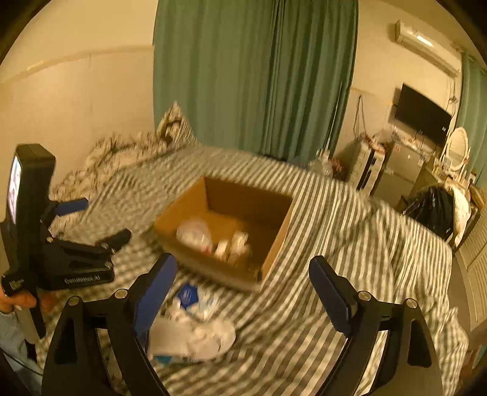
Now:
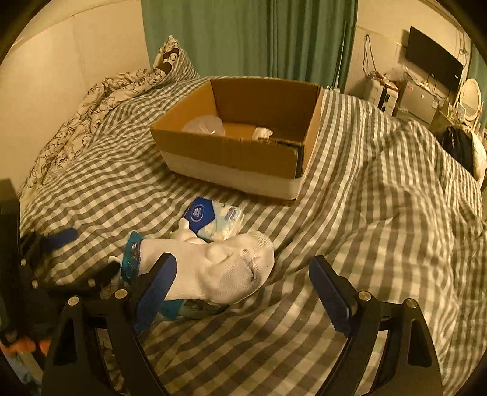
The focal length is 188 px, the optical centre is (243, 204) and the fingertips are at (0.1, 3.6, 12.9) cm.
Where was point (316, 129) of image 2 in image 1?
[282, 238]
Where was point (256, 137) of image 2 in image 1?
[232, 247]
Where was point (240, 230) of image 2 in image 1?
[216, 311]
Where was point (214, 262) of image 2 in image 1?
[196, 338]
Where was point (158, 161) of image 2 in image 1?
[157, 243]
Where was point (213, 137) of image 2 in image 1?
[200, 252]
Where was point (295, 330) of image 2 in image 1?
[243, 378]
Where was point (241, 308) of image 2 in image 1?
[213, 362]
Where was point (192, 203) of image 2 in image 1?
[183, 287]
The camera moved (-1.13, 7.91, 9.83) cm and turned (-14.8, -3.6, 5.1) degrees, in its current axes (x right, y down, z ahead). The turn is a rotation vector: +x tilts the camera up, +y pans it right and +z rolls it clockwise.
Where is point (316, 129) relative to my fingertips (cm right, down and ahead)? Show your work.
Match in image 1: (282, 238)
Lens distortion: too large to triangulate
Estimated depth: about 23.3 cm
Right of the camera: about 10.1 cm
Down from the camera: about -10.5 cm
Offset = (right, down, depth) - fingertips = (10.1, -10.5, 23.3) - (0.1, 3.6, 12.9) = (10.0, -14.1, 10.4) cm
Would closing now pinch that exact spot? no
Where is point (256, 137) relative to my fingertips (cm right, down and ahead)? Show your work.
Match in image 1: (232, 247)
Lens distortion: too large to triangulate
Estimated depth: about 26.3 cm
Right of the camera: about 1.9 cm
Down from the camera: about -9.8 cm
Offset = (right, down, depth) - fingertips = (1.9, -9.8, 26.3) - (0.1, 3.6, 12.9) = (1.8, -13.4, 13.4) cm
Would closing now pinch that exact spot? no
